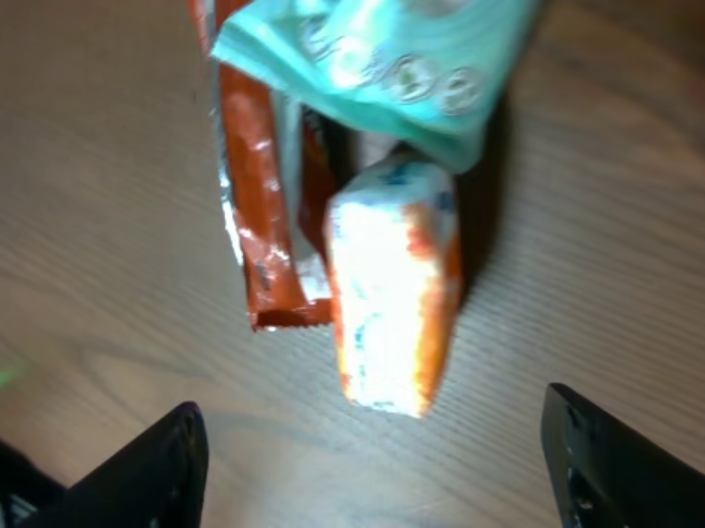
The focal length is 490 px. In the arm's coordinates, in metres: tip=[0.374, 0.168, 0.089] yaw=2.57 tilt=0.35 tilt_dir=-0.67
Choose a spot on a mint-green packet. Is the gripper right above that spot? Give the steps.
Mint-green packet: at (392, 57)
Spot straight below the gripper: (417, 321)
Offset right in the image ≈ -0.011 m
Offset up in the image ≈ 0.068 m
Image right, in the arm's axes = (cos(yaw), sin(yaw)) = (cos(2.57), sin(2.57)) = (-0.841, 0.541)
Image up, in the arm's axes = (-sin(yaw), cos(yaw)) = (-0.541, -0.841)
Move = offset right × image right + offset up × image up = -0.011 × (-0.841, 0.541) + 0.068 × (-0.541, -0.841) = (-0.028, -0.063) m
Goal = tip + move = (0.374, 0.168) + (-0.028, -0.063) = (0.346, 0.105) m
Length of the move = √((-0.028)² + (-0.063)²) = 0.069 m
Lined up (within 0.02 m)? 0.069 ≥ 0.02, so no
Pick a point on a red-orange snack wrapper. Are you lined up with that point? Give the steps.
Red-orange snack wrapper: at (276, 177)
Spot straight below the gripper: (417, 321)
Offset right in the image ≈ -0.052 m
Offset up in the image ≈ 0.032 m
Image right, in the arm's axes = (cos(yaw), sin(yaw)) = (cos(2.57), sin(2.57)) = (-0.841, 0.541)
Image up, in the arm's axes = (-sin(yaw), cos(yaw)) = (-0.541, -0.841)
Move = offset right × image right + offset up × image up = -0.052 × (-0.841, 0.541) + 0.032 × (-0.541, -0.841) = (0.026, -0.055) m
Goal = tip + move = (0.374, 0.168) + (0.026, -0.055) = (0.400, 0.113) m
Length of the move = √(0.026² + (-0.055)²) = 0.061 m
Lined up (within 0.02 m)? 0.061 ≥ 0.02, so no
